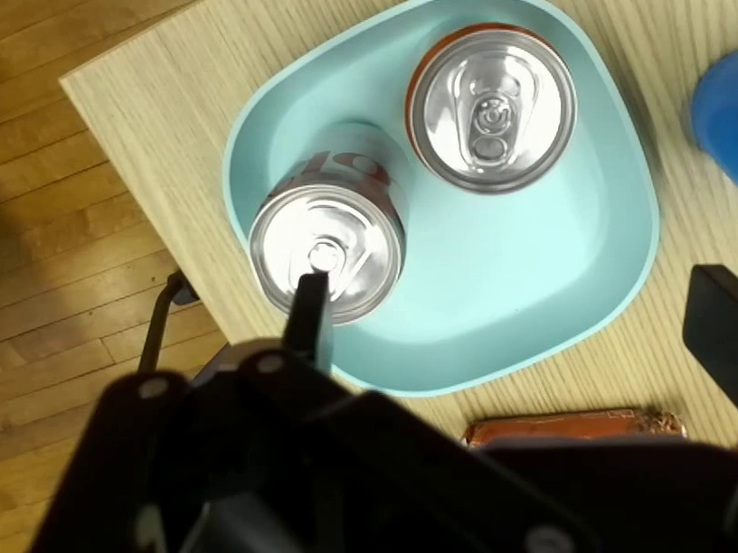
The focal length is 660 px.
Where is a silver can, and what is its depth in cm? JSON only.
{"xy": [493, 90], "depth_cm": 21.1}
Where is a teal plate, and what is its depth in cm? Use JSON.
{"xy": [529, 257], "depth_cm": 34.8}
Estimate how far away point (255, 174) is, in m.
0.328
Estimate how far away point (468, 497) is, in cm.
7.7
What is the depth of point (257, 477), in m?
0.118
